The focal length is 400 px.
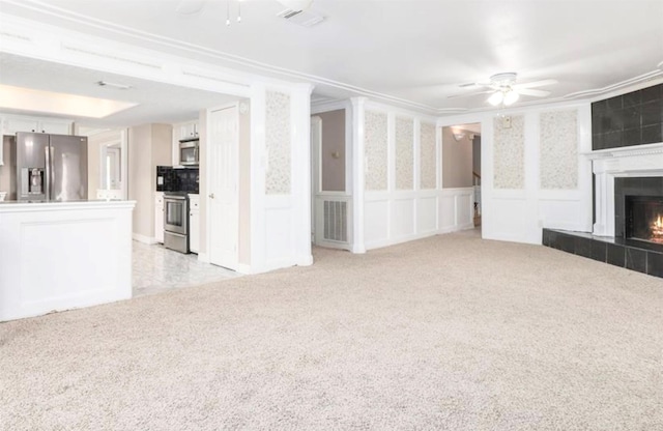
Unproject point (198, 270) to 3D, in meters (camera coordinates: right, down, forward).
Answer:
(-1.66, 0.69, 4.99)

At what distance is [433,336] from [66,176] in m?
6.43

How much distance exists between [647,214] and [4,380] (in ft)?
22.6

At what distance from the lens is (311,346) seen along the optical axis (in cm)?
253

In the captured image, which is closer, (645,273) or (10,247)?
(10,247)

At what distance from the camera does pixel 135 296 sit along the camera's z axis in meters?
3.78

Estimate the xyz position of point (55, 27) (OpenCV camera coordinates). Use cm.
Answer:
(-226, -154, 328)

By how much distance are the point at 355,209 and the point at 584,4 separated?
3.80m

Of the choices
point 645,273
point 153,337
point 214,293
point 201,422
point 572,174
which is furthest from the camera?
point 572,174

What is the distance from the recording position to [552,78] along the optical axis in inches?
204

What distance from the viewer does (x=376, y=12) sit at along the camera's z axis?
3.19 metres

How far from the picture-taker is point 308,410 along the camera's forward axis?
180 cm

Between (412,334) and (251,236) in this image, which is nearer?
(412,334)

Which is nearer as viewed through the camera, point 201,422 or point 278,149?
point 201,422

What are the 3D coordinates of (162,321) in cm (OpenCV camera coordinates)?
(-128, 80, 304)

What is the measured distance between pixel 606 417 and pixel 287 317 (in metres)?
2.06

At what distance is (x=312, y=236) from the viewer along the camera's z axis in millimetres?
7078

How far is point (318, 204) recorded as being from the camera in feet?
22.5

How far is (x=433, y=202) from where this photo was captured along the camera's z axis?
26.3 feet

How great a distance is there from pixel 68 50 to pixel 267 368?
10.3 ft

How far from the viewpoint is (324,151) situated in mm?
6738

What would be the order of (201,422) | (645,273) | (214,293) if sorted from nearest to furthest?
(201,422)
(214,293)
(645,273)

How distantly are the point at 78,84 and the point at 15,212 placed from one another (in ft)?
5.41
